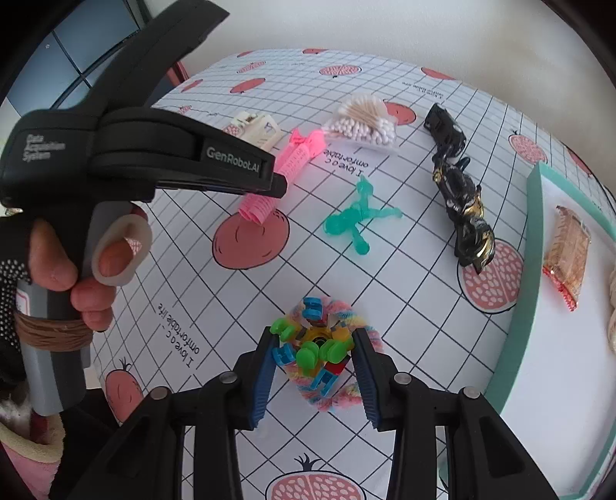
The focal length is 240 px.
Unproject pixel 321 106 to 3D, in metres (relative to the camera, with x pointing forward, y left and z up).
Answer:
(0.255, -0.012, 0.215)

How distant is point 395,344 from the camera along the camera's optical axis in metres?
0.142

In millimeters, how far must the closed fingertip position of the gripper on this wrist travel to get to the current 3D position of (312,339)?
11

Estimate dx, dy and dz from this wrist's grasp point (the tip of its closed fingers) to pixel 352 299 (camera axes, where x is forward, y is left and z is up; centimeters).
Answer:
(2.9, -2.6, 1.7)

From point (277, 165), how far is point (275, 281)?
0.100 meters

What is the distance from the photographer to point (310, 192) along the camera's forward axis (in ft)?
0.655

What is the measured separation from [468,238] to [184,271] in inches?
9.08

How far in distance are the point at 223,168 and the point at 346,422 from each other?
15.4 centimetres

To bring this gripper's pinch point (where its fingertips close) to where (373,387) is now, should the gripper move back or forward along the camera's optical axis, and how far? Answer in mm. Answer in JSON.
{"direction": "back", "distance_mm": 53}

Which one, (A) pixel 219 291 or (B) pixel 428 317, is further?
(A) pixel 219 291

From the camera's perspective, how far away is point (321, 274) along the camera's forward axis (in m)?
0.170

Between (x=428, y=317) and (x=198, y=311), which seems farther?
(x=198, y=311)

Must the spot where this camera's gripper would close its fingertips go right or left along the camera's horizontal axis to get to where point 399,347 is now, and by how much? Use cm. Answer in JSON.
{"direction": "right", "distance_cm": 5.5}

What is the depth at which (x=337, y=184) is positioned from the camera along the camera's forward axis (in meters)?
0.198

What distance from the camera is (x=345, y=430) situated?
12.7cm

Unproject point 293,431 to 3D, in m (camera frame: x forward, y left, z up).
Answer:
(0.132, 0.012, -0.107)

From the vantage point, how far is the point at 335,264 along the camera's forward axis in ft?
0.559

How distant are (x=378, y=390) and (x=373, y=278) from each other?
0.097 m

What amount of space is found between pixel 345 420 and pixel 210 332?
11.9 cm

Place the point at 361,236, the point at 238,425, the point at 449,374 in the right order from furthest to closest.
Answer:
the point at 361,236, the point at 449,374, the point at 238,425

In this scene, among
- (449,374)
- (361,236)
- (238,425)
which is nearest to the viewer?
(238,425)

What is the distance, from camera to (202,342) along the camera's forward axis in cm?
16.7

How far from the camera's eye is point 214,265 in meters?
0.191

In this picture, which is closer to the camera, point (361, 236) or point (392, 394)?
point (392, 394)

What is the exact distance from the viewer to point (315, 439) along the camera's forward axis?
0.127 m

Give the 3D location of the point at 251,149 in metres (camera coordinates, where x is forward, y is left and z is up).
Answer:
(0.084, 0.024, 0.049)
